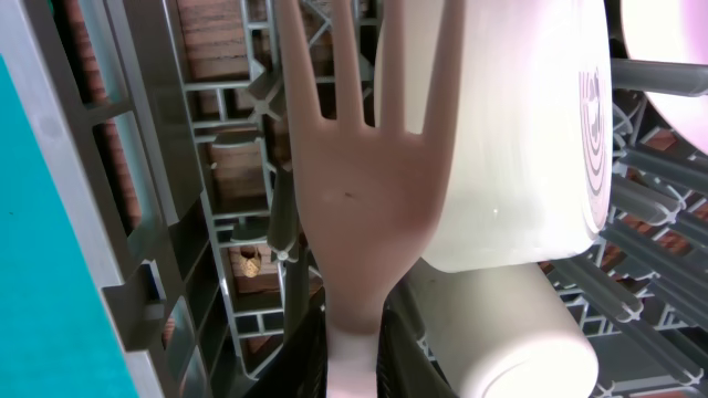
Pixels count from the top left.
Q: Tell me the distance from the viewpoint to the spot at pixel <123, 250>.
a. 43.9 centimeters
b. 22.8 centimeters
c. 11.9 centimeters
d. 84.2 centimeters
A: c
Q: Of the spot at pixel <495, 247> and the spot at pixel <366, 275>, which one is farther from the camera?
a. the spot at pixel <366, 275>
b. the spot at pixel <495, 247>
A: b
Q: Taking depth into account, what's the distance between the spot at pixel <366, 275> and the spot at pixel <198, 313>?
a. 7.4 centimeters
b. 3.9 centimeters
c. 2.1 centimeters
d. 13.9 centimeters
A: d
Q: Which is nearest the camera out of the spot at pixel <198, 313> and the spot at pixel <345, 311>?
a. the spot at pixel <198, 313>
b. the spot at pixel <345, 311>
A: b
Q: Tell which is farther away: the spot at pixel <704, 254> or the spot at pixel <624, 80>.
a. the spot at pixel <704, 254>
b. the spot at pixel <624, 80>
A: a
